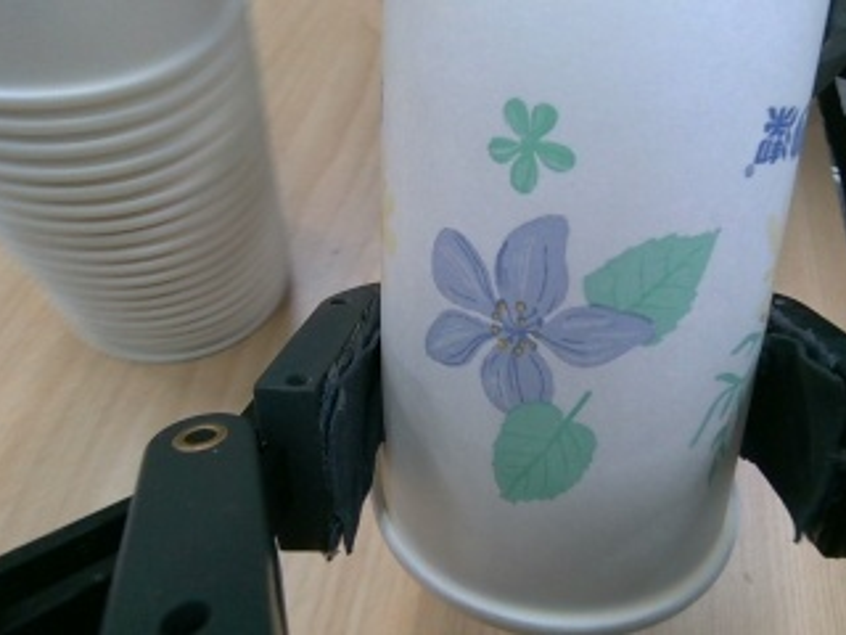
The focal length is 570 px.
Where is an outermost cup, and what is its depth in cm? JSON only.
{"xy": [596, 120], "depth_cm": 5.8}
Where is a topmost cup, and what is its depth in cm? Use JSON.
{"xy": [51, 54], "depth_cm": 9.4}
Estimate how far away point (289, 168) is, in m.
0.229
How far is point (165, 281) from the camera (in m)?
0.147
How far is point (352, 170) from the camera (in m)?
0.235
